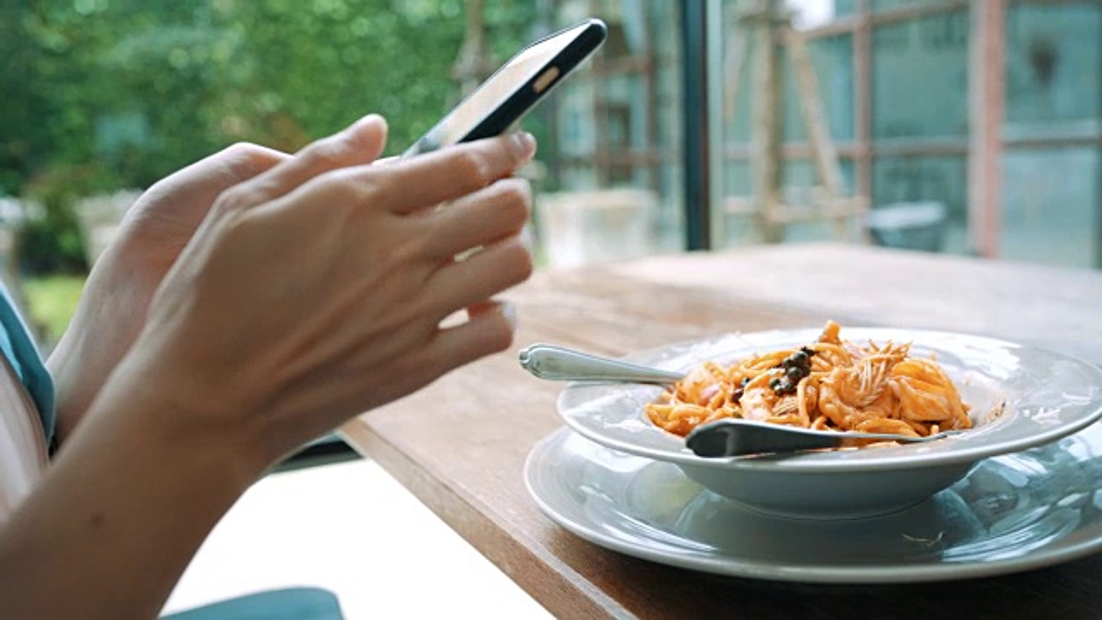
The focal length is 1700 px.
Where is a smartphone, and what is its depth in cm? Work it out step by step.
Position in the image: (513, 88)
Endpoints: (402, 155), (603, 23)
Apparent size = √((603 - 402)² + (155 - 23)²) = 240 px
True size ≈ 8.7 cm
Distance = focal length × true size / apparent size = 1700 × 8.7 / 240 = 61.6 cm
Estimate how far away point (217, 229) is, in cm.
56.5
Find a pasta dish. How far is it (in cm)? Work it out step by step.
Position in the image: (818, 390)
Endpoints: (646, 407), (956, 390)
Apparent size = √((956 - 646)² + (407 - 390)²) = 310 px
True size ≈ 12.4 cm
Distance = focal length × true size / apparent size = 1700 × 12.4 / 310 = 68.0 cm
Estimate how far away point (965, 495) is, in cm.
66.5
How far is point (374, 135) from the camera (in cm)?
61.2
